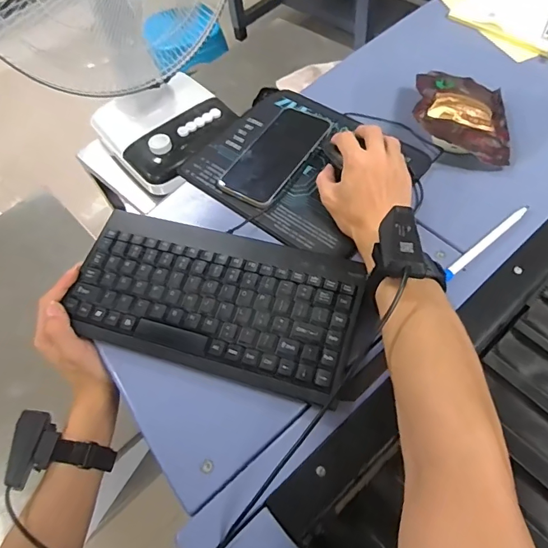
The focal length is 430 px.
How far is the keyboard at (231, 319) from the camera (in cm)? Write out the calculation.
Edges: (80, 268), (351, 338)
Physical span across the view ≈ 27.6 cm
Span in pixels = √((351 - 80)² + (338 - 268)²) = 280 px
Depth = focal length · physical span / span in pixels = 430 · 27.6 / 280 = 42.4 cm
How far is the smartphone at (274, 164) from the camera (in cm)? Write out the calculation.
Edges: (311, 114), (239, 198)
Physical span across the view ≈ 14.1 cm
Span in pixels = √((311 - 239)² + (198 - 114)²) = 111 px
Depth = focal length · physical span / span in pixels = 430 · 14.1 / 111 = 54.6 cm
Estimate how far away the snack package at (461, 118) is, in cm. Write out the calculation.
Edges: (413, 109), (510, 148)
Physical span across the view ≈ 13.3 cm
Span in pixels = √((510 - 413)² + (148 - 109)²) = 105 px
Depth = focal length · physical span / span in pixels = 430 · 13.3 / 105 = 54.5 cm
